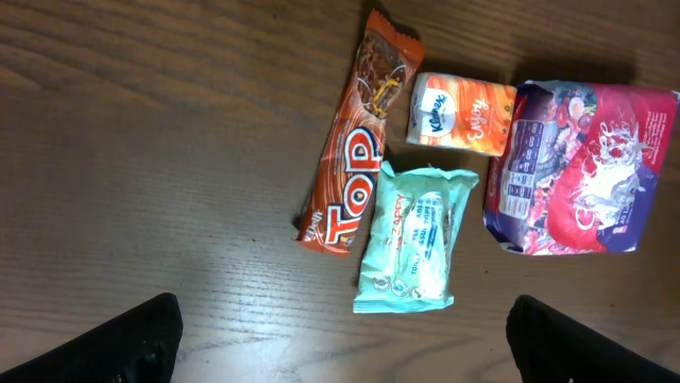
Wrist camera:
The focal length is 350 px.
Prompt: You're trying to reach the orange Kleenex pack near [461, 106]. Move left or right?
(a) left (b) right
Response: b

Prompt: Question for the scene: gripper goes 10 cm ahead in its facing direction — is the orange Kleenex pack near [461, 106] still beyond it?
(a) No (b) Yes
Response: b

Prompt: you're the gripper. is the mint-green tissue pack near [421, 196] less than 30 cm from your fingertips?
(a) No (b) Yes
Response: b

